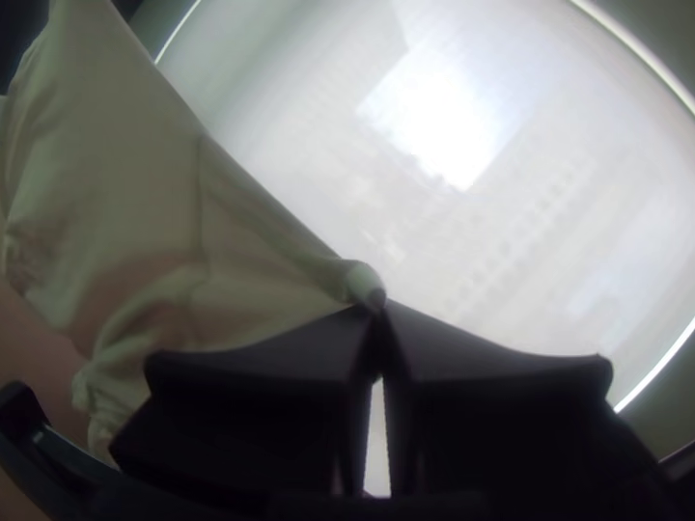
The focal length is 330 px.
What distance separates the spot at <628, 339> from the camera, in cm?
56.9 centimeters
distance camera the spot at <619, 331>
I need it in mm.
579 millimeters
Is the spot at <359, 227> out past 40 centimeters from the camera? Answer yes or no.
yes
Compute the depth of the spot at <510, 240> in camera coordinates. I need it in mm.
663 millimeters
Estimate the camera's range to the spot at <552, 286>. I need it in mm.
637 millimeters
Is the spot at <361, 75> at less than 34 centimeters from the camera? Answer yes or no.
no
